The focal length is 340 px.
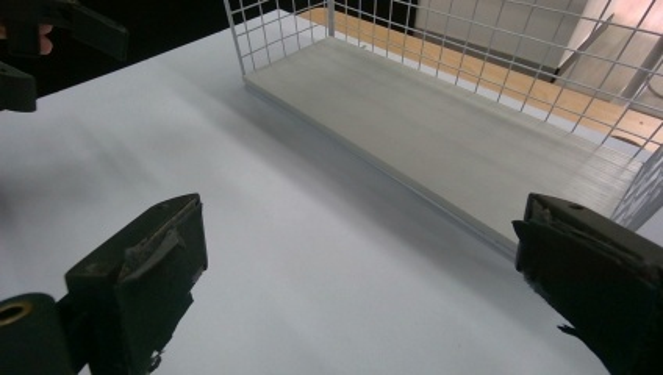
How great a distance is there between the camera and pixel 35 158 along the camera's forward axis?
35.4 centimetres

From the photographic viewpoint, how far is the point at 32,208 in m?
0.307

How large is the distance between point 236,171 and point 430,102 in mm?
215

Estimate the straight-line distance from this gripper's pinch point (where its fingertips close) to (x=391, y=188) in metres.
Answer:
0.198

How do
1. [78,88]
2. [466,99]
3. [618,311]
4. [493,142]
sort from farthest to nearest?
[78,88] → [466,99] → [493,142] → [618,311]

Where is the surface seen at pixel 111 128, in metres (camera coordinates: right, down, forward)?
(-0.249, -0.066, 0.385)

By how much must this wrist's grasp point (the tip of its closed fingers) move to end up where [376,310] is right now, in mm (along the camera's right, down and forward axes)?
(22, 77, 119)

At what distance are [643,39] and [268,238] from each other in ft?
6.896

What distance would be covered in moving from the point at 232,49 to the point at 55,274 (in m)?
0.374

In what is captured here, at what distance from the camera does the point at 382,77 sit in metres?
0.404

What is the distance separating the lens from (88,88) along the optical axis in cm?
44.5

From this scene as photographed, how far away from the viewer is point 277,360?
0.212 m

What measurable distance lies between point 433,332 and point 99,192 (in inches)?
12.36

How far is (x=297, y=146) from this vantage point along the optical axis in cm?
35.1

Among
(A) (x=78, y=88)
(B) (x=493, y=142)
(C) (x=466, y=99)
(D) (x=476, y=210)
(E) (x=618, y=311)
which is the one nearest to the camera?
(E) (x=618, y=311)

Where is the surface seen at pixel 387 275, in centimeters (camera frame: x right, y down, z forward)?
(4.1, 6.5, 24.8)

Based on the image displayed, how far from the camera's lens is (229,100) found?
1.357 feet

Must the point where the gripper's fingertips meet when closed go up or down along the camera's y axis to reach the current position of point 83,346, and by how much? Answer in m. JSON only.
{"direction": "down", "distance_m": 0.020}

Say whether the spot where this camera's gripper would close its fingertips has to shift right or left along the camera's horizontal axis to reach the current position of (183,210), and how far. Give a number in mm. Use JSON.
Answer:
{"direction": "left", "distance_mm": 42}

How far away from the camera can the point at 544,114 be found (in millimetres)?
354

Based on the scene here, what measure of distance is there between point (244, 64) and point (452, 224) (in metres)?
0.357

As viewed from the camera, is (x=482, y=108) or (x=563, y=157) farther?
(x=482, y=108)

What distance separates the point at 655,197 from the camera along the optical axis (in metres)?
0.161

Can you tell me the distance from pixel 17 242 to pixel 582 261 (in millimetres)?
379

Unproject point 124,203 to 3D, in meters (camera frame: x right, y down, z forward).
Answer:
(-0.187, 0.015, 0.307)

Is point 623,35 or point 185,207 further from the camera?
point 623,35
